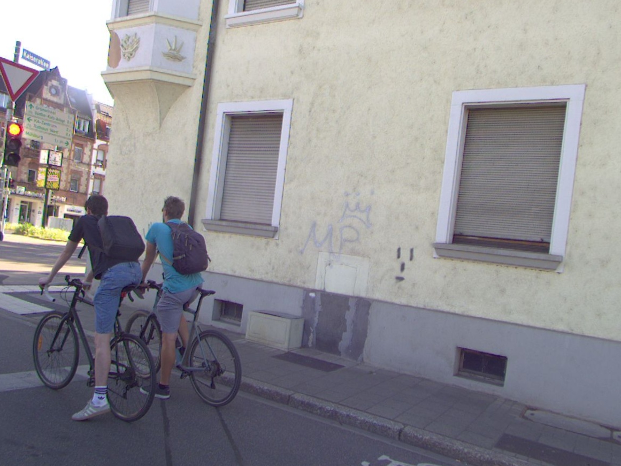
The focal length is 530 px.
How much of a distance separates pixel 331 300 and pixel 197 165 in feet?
11.0

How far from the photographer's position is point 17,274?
42.8ft

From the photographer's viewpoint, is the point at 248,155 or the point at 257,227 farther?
the point at 248,155

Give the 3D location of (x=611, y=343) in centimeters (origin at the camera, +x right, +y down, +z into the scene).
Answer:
(327, 116, 569)

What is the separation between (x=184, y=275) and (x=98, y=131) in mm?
69085

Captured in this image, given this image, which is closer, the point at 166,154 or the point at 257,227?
the point at 257,227

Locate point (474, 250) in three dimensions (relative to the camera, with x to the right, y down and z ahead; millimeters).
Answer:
(2008, 203, 6454)

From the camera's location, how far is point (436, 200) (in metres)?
6.90

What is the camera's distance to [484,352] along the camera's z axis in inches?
250

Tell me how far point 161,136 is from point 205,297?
536cm

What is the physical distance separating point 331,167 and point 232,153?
2.06m

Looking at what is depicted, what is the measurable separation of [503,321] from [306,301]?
9.05ft

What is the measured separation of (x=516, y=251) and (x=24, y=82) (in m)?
9.44

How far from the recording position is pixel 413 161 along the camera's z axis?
280 inches

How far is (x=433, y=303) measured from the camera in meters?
6.81

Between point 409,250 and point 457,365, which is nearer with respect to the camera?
point 457,365

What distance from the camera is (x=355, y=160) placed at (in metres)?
7.56

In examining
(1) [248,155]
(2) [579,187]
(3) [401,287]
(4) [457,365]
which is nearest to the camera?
(2) [579,187]

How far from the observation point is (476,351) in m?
6.39

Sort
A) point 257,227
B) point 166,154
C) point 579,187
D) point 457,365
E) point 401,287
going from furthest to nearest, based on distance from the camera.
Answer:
point 166,154 → point 257,227 → point 401,287 → point 457,365 → point 579,187

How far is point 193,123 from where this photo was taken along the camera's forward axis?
928 cm

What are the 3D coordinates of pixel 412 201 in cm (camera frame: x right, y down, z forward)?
(136, -40, 708)

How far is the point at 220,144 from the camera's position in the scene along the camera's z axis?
350 inches
